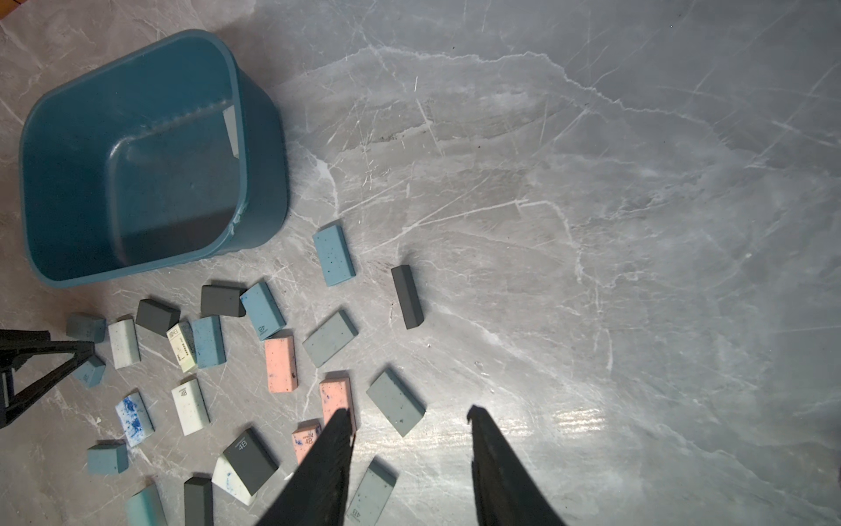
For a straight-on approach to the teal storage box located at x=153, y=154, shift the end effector 0.275 metres left and 0.039 metres up.
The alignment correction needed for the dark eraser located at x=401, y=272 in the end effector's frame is 0.009 metres left and 0.022 metres down.
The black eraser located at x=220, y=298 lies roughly 0.259 metres from the fingertips.
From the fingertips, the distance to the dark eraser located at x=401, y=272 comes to 0.135 metres.
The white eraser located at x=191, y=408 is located 0.299 metres from the end effector's fingertips.
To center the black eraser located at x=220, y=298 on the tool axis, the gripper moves 0.183 metres left and 0.070 metres down.
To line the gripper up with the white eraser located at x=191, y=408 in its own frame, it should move 0.215 metres left and 0.162 metres down.
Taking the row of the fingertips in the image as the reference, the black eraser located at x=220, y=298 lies above it.
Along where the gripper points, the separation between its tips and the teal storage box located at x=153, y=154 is 0.259 metres.
